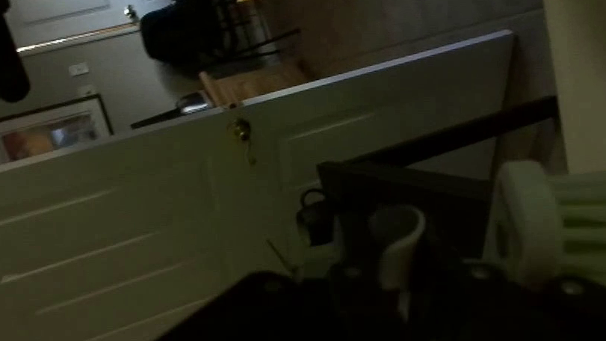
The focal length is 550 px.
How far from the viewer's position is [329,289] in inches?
4.88

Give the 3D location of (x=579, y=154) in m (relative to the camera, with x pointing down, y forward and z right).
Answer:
(-0.010, 0.373, 0.184)

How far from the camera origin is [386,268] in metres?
0.142

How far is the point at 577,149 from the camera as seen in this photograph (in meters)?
0.373

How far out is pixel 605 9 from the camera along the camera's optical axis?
328mm

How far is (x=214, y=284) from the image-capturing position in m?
1.710

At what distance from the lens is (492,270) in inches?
5.12

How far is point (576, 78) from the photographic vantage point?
1.181 feet

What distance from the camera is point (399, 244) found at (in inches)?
5.61

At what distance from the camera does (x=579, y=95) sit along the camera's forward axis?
36.1cm
